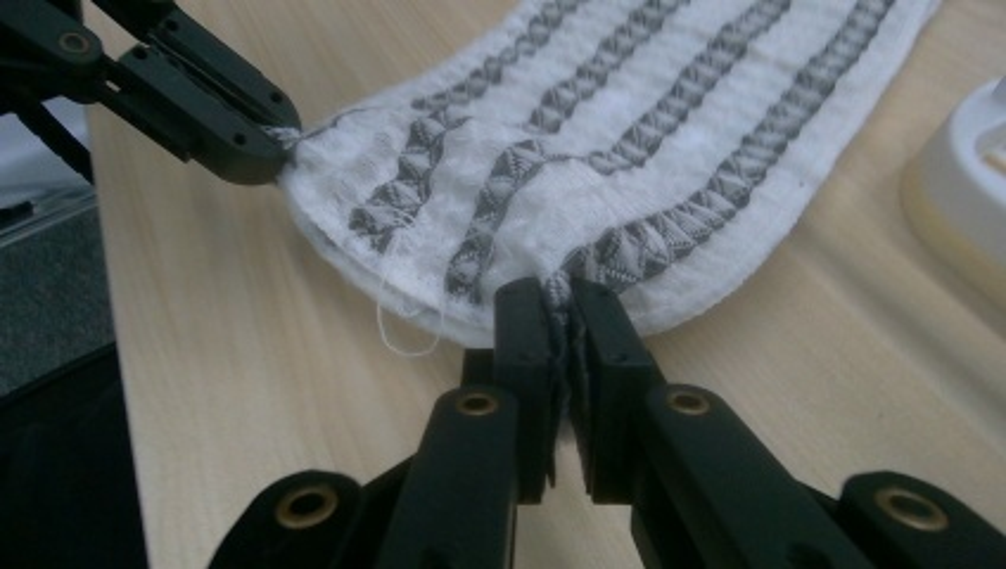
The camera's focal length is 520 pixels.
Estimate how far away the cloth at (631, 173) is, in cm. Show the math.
True size ≈ 16.1 cm
Opposite edges: (283, 173), (826, 173)
Size in pixels = 826 - 283 = 543 px
Depth = focal length * true size / size in pixels = 520 * 16.1 / 543 = 15.4 cm
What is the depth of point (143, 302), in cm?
15.6
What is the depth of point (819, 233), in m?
0.147
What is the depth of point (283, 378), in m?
0.140
